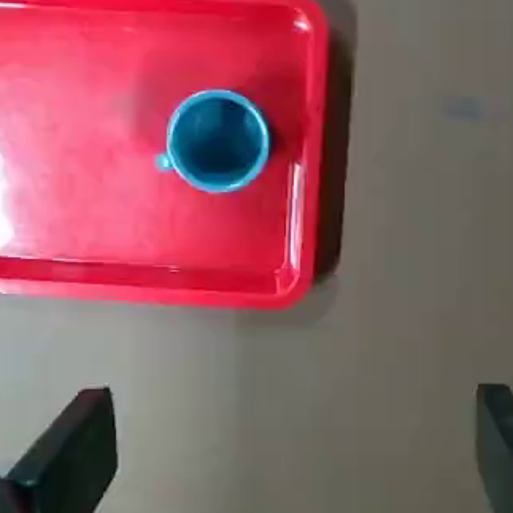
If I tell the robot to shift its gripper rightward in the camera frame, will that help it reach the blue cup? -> No.
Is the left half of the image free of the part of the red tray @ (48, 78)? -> No.
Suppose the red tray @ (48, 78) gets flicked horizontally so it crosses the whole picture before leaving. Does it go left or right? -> Right.
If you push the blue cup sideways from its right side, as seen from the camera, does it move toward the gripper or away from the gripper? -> Away from the gripper.
